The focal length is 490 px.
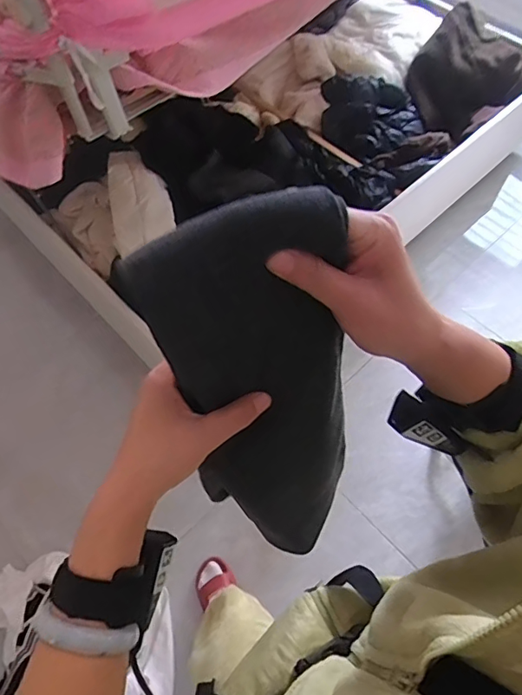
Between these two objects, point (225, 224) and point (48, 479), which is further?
point (48, 479)

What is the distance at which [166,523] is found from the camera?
55.53 inches

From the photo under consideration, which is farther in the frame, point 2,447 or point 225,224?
point 2,447

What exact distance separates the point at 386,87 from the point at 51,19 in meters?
1.467

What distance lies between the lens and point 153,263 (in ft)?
0.809

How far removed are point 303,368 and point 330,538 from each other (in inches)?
48.10

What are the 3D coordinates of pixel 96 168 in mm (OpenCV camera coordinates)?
(-543, -591, 1620)

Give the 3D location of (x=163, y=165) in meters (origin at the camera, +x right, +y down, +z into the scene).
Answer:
(-0.332, -0.621, 1.670)

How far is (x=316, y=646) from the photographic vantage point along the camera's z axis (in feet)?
1.574

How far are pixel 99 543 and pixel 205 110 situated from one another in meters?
1.637

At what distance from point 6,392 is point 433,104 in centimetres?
197.3

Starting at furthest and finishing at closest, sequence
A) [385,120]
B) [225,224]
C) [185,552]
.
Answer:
[385,120], [185,552], [225,224]

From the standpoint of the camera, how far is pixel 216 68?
30.01 inches

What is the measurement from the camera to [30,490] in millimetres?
1941

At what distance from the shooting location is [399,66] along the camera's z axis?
1808 millimetres

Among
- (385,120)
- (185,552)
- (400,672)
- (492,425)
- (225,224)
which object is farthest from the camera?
(385,120)

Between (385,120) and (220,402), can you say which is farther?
(385,120)

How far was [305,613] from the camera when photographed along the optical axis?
51.9cm

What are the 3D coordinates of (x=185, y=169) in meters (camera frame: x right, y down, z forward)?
(-0.240, -0.570, 1.570)

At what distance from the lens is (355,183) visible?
1.543m

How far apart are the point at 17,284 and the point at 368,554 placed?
6.457 feet

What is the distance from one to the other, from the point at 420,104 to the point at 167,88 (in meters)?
1.439

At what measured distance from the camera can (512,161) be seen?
6.371ft
